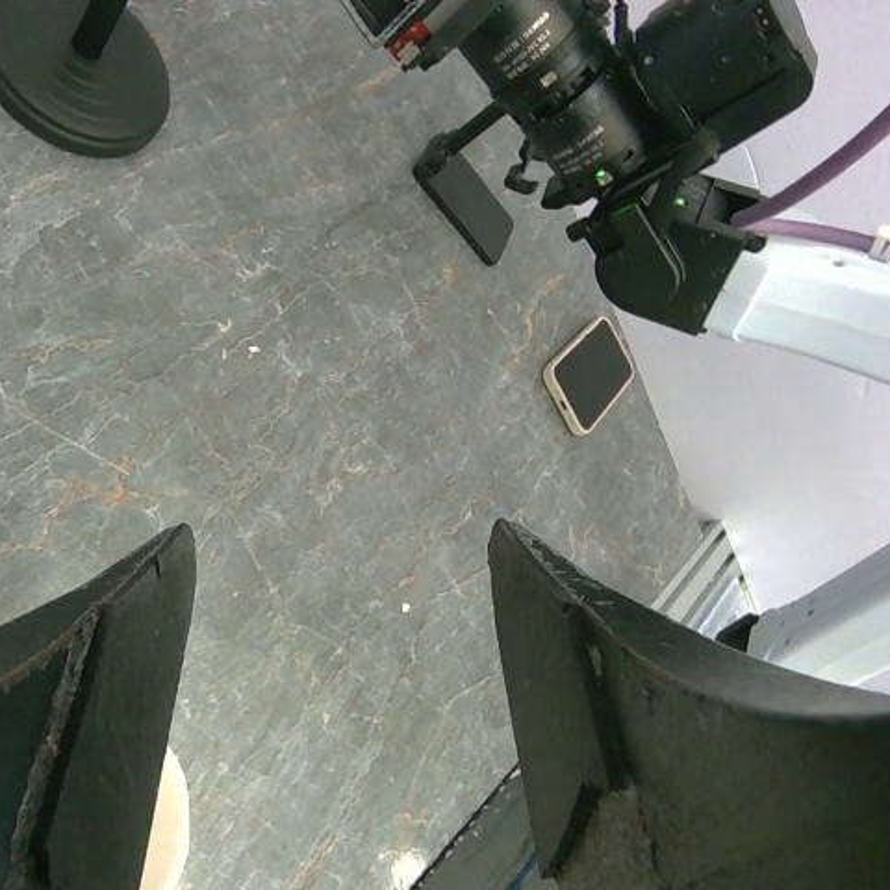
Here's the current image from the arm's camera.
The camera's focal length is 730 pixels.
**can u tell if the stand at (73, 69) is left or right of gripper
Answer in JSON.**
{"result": "left"}

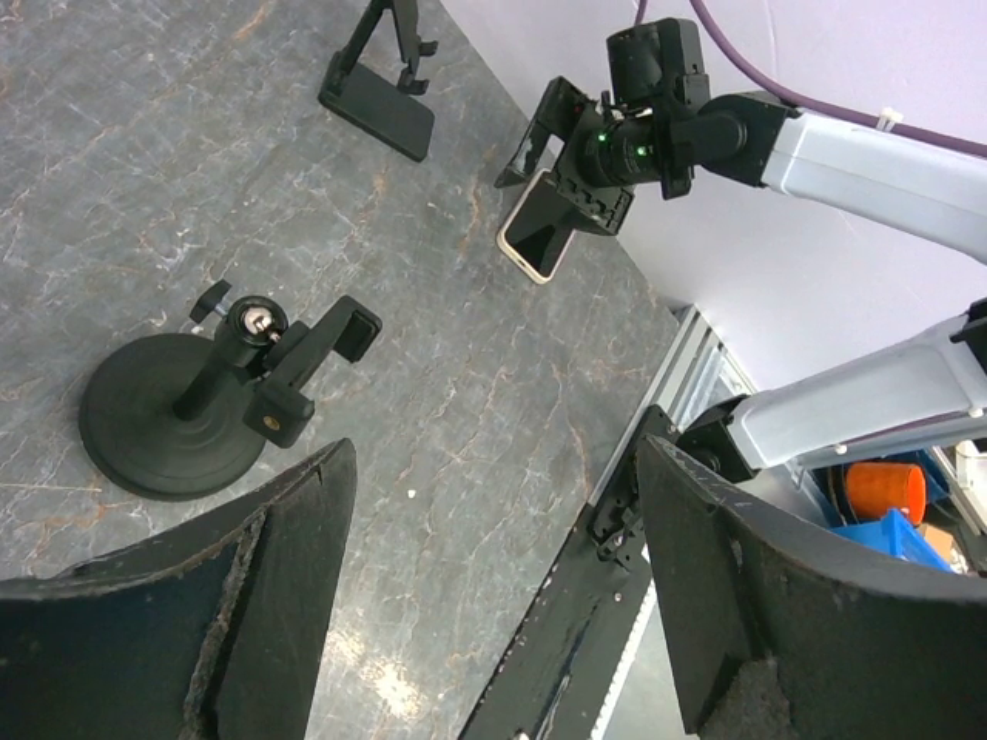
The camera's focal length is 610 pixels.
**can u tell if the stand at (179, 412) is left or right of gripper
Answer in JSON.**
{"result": "left"}

